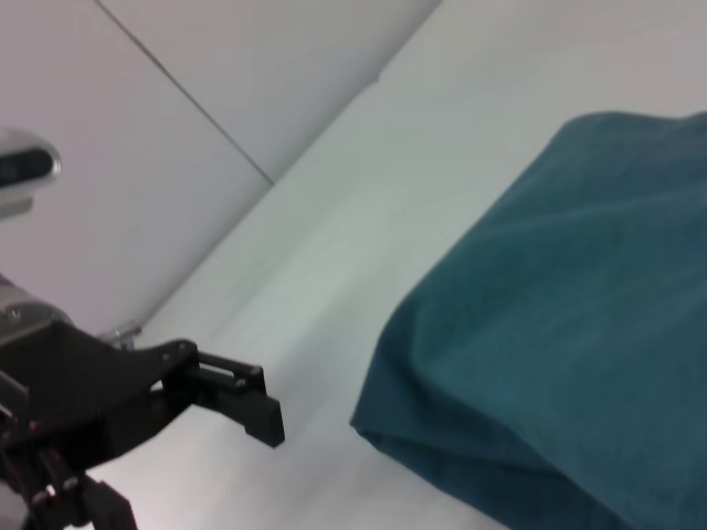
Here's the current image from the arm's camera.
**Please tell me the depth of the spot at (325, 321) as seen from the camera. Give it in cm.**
Somewhere near 50.8 centimetres.

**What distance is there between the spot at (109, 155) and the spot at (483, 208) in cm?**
Somewhere around 46.3 centimetres.

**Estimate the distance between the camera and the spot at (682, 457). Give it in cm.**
Somewhere near 25.3 centimetres.

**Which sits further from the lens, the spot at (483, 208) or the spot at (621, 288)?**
The spot at (483, 208) is more distant.

